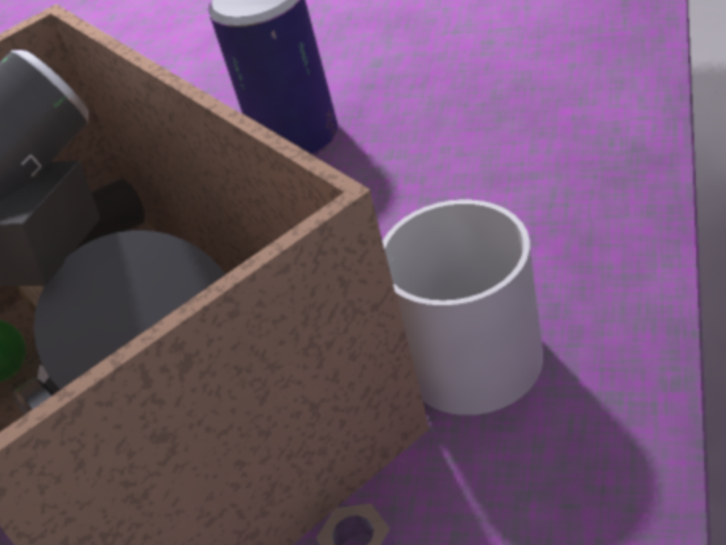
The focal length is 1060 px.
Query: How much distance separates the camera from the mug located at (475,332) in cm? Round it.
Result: 54
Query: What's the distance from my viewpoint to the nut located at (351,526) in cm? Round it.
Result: 53
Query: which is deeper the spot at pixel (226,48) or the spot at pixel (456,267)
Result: spot at pixel (226,48)
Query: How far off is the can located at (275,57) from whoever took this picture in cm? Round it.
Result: 72
